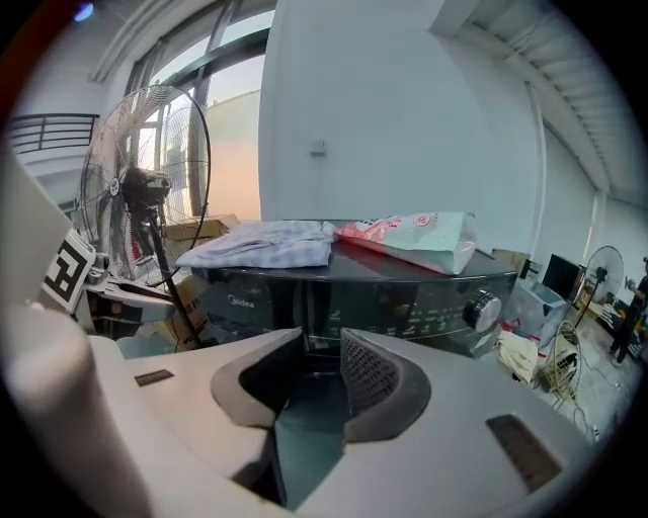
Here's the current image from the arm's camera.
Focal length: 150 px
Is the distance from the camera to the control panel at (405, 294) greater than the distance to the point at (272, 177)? Nope.
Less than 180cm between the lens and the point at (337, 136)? Yep.
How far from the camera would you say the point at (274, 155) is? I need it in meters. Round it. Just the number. 0.81
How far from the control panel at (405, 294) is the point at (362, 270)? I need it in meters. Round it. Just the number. 0.06
